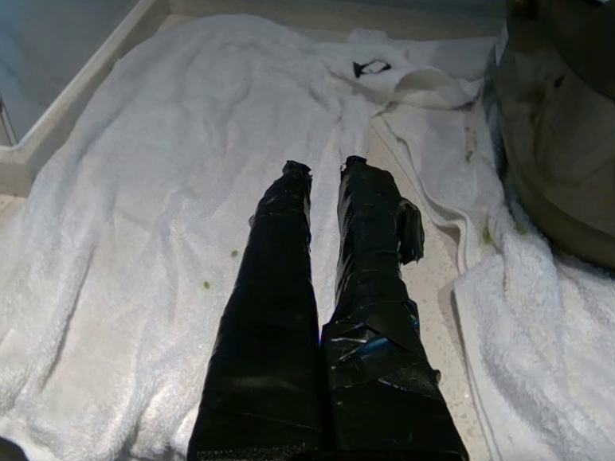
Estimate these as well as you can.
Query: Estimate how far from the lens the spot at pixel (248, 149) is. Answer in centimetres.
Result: approximately 53 cm
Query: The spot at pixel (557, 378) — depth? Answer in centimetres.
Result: approximately 36 cm
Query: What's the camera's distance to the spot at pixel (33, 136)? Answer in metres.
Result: approximately 0.45 m
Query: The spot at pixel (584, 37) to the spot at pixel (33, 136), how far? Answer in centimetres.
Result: approximately 44 cm
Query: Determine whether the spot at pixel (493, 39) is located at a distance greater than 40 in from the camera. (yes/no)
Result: no
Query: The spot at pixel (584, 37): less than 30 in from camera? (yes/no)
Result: yes
